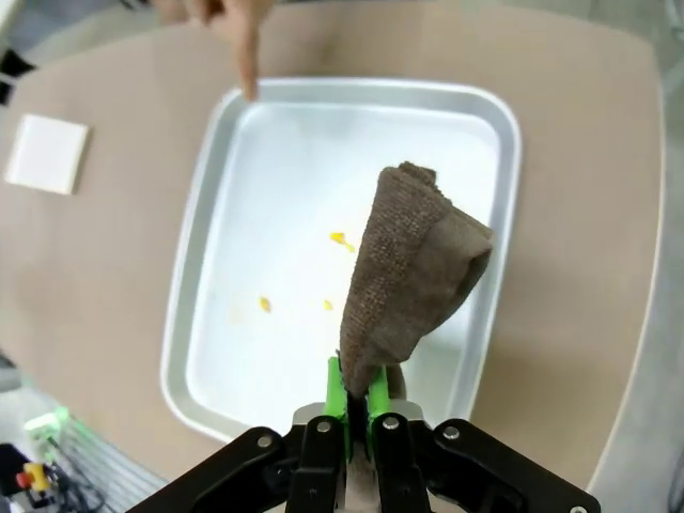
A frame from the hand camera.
the cloth near (412, 268)/the tray near (176, 322) closer to camera	The cloth.
sensor-to-point (565, 33) distance	0.29 m.
point (430, 145) camera range	0.33 m.
depth to point (352, 126)	0.35 m.
